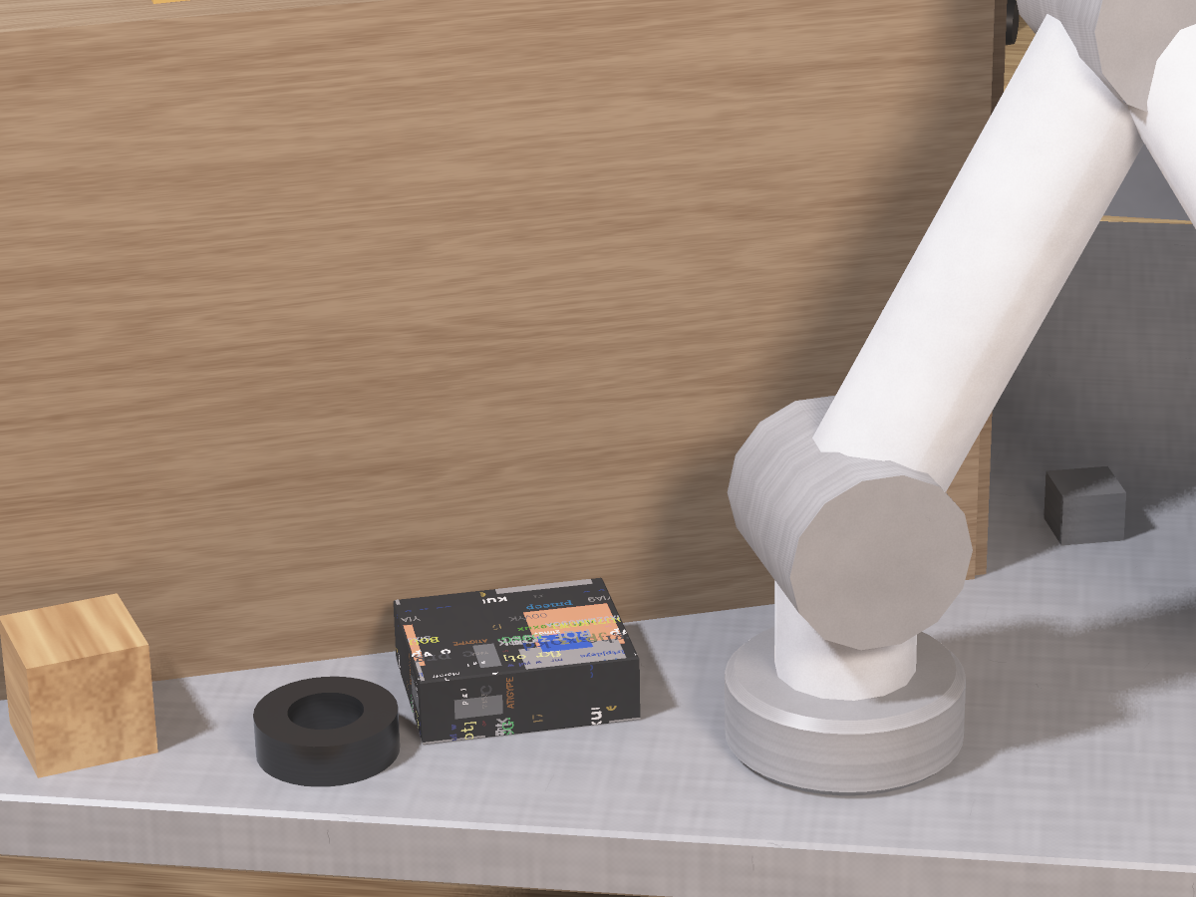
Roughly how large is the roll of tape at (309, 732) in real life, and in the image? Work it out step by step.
True size ≈ 6.0 cm
Edges: (254, 735), (398, 728)
Size in the image = √((398 - 254)² + (735 - 728)²) = 144 px
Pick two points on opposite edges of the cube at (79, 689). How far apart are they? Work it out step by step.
True size ≈ 7.1 cm
Edges: (63, 604), (95, 766)
Size in the image = √((95 - 63)² + (766 - 604)²) = 165 px
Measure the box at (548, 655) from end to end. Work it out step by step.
True size ≈ 10.2 cm
Edges: (400, 673), (633, 646)
Size in the image = √((633 - 400)² + (673 - 646)²) = 235 px
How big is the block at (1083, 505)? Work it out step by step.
True size ≈ 3.9 cm
Edges: (1045, 508), (1125, 502)
Size in the image = √((1125 - 1045)² + (508 - 502)²) = 80 px
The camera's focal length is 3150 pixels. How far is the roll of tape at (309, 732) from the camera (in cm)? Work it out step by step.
Depth = focal length × true size / size in the image = 3150 × 6.0 / 144 = 131.2 cm
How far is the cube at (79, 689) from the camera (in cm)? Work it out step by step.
Depth = focal length × true size / size in the image = 3150 × 7.1 / 165 = 135.5 cm
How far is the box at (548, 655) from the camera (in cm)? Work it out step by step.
Depth = focal length × true size / size in the image = 3150 × 10.2 / 235 = 136.7 cm
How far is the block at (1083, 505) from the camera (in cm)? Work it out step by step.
Depth = focal length × true size / size in the image = 3150 × 3.9 / 80 = 153.6 cm
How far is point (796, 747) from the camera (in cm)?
127.7
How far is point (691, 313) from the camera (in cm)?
137.4
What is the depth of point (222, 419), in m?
1.343
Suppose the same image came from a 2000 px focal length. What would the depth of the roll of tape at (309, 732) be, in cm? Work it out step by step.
Depth = focal length × true size / size in the image = 2000 × 6.0 / 144 = 83.3 cm
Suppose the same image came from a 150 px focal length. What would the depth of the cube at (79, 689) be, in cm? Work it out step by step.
Depth = focal length × true size / size in the image = 150 × 7.1 / 165 = 6.5 cm
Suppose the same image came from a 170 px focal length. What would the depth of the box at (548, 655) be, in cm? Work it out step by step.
Depth = focal length × true size / size in the image = 170 × 10.2 / 235 = 7.4 cm
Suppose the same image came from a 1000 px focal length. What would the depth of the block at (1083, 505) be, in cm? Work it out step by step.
Depth = focal length × true size / size in the image = 1000 × 3.9 / 80 = 48.8 cm
